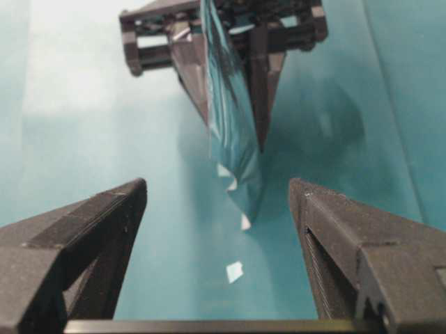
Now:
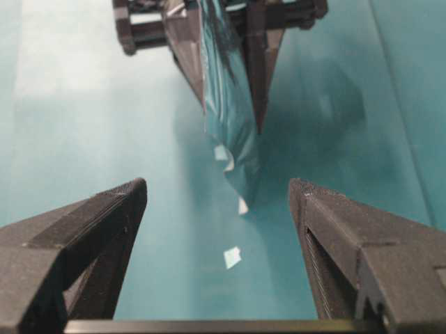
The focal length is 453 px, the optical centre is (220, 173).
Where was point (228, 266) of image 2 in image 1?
[230, 280]
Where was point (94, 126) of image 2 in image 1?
[100, 142]
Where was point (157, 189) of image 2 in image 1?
[162, 205]
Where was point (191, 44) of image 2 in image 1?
[197, 68]
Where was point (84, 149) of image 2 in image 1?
[90, 165]
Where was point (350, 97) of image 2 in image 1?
[350, 116]
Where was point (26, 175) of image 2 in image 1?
[33, 190]
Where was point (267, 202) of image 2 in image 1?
[269, 217]
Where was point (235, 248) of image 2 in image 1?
[238, 262]
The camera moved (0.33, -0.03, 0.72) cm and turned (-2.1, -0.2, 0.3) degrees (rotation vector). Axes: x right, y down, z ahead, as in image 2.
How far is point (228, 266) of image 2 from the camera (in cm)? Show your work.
Same point in image 1: (230, 280)
Lens distortion: small
Corrected for the turn = (230, 280) rotated by (2.1, 0.2, -0.3) degrees = (232, 263)
Parallax in x = 232 - 228 = 4 px, too small to triangulate
Depth by eye ~ 27.7 cm
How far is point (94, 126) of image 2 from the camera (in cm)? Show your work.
Same point in image 1: (100, 142)
Lens distortion: small
Corrected for the turn = (100, 142) rotated by (2.1, 0.2, -0.3) degrees = (101, 126)
Parallax in x = 101 - 94 = 7 px, too small to triangulate
Depth by eye ~ 31.7 cm
